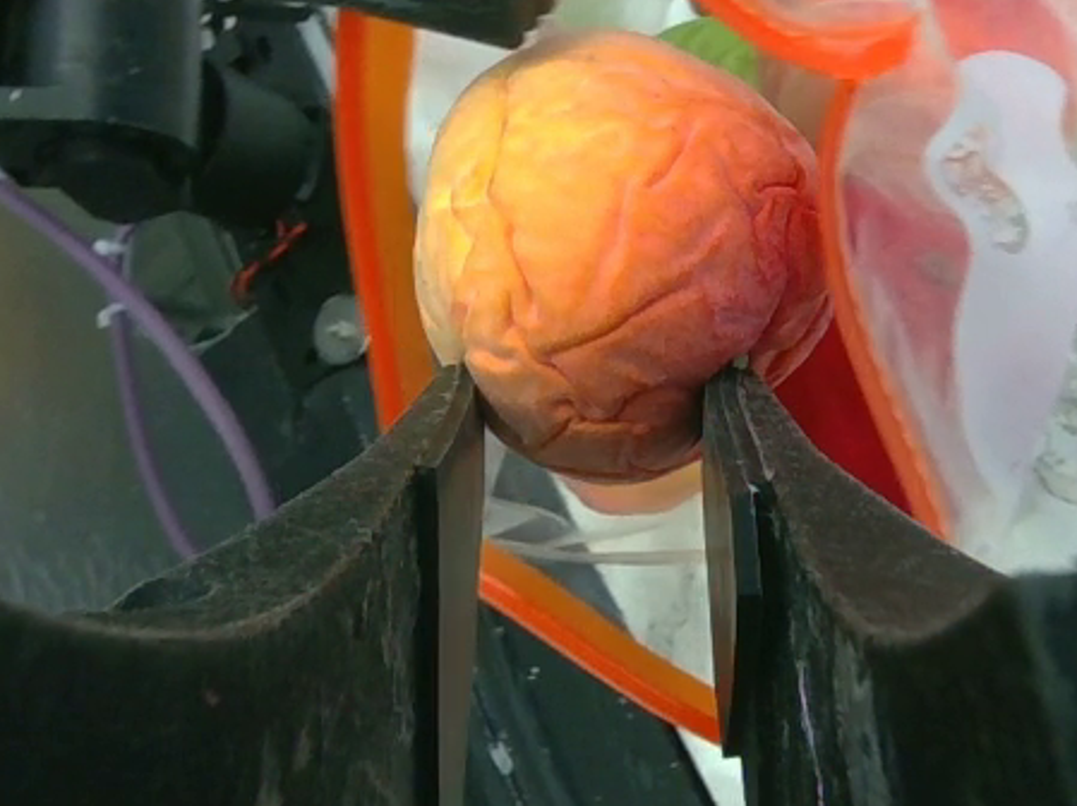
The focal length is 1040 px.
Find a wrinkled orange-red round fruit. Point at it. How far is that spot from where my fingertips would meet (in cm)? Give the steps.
Where the fingertips would meet: at (602, 387), depth ≈ 14.9 cm
Wrinkled orange-red round fruit: at (617, 217), depth ≈ 12.6 cm
Forward = object depth - fingertip depth = 12.6 - 14.9 = -2.3 cm
Right of the fingertips ≈ 0.3 cm
Down from the fingertips ≈ -2.3 cm
Distance = √(forward² + right² + down²) = √((-2.3)² + 0.3² + (-2.3)²) = 3.3 cm
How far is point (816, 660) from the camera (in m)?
0.066
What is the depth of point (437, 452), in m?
0.107
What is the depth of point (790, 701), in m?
0.078
